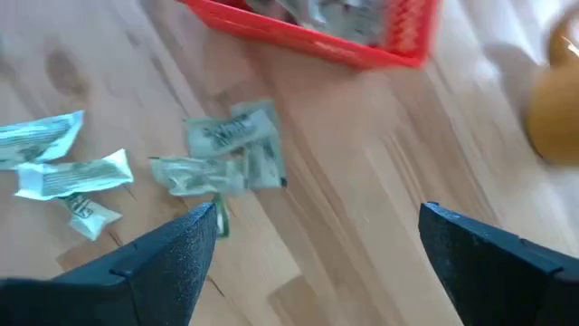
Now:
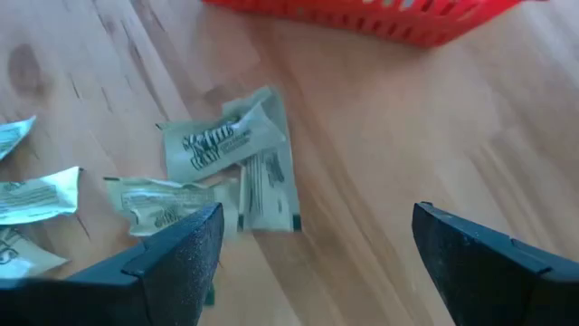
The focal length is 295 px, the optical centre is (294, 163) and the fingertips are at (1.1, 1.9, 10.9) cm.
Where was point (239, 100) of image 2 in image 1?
[243, 104]
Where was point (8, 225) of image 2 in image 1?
[82, 192]
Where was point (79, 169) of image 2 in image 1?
[125, 151]
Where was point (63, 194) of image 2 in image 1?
[121, 169]
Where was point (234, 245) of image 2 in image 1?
[241, 198]
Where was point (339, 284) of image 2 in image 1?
[308, 220]
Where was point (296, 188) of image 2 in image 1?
[283, 162]
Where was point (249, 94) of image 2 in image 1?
[249, 100]
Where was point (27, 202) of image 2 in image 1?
[91, 176]
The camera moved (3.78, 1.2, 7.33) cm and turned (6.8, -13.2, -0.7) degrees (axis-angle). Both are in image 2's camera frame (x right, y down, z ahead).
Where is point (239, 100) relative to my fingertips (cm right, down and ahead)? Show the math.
In image 1: (243, 104)
Lens distortion: small
Without the rotation = (243, 104) rotated by (-6.8, 13.2, 0.7) degrees = (312, 140)
Shift in x = 312 − 239 = 73 px
Pixels from centre = 312 − 294 = 18 px
Depth = (focal length × move right − pixels from centre × move ahead) / shift = (295 × 3.78 − 18 × 7.33) / 73 = (1115.1 − 131.94) / 73 = 983.16 / 73 = 13.5 cm
Right of the camera = (x − centre x) × depth / focal length = (239 − 294) × 13.5 / 295 = -2.5 cm
Down from the camera = (y − centre y) × depth / focal length = (100 − 163) × 13.5 / 295 = -2.9 cm
Offset = (right, down, depth) − fingertips = (-2.5, -2.9, 13.5) − (1.1, 1.9, 10.9) = (-3.6, -4.8, 2.6) cm
Would closing now pinch that exact spot? no
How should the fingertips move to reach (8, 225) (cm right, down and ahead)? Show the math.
In image 1: (82, 192)
Lens distortion: small
Without the rotation = (82, 192) rotated by (-6.8, 13.2, 0.7) degrees = (169, 220)
Shift in x = 169 − 8 = 161 px
Pixels from centre = 169 − 294 = -125 px
Depth = (focal length × move right − pixels from centre × move ahead) / shift = (295 × 3.78 − (-125) × 7.33) / 161 = (1115.1 − (-916.25)) / 161 = 2031.35 / 161 = 12.6 cm
Right of the camera ≈ -12.4 cm
Down from the camera ≈ 2.7 cm
Offset = (right, down, depth) − fingertips = (-12.4, 2.7, 12.6) − (1.1, 1.9, 10.9) = (-13.5, 0.8, 1.7) cm
Would closing now pinch that exact spot? no
